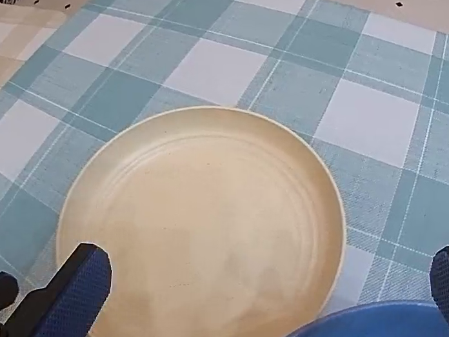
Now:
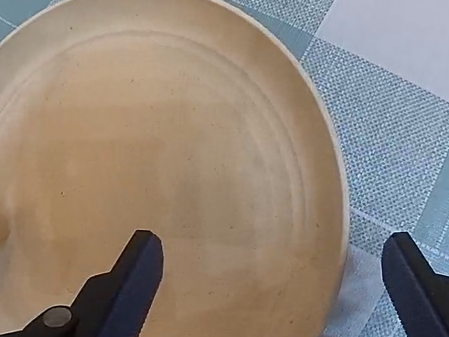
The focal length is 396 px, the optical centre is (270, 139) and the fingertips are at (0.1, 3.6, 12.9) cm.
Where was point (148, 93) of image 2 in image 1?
[222, 170]
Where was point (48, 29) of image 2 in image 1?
[147, 132]
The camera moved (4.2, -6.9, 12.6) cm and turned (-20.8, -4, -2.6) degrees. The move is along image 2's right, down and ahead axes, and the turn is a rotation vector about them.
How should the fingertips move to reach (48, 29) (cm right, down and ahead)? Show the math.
Same point in image 1: (147, 132)
Lens distortion: too large to triangulate
Depth ≈ 18.1 cm
Right of the camera ≈ -11.8 cm
Down from the camera ≈ -5.9 cm
From the fingertips = (right, down, depth) − fingertips = (-11.8, -5.9, 18.1) − (0.1, 3.6, 12.9) = (-11.9, -9.5, 5.2) cm
Between the fingers? no
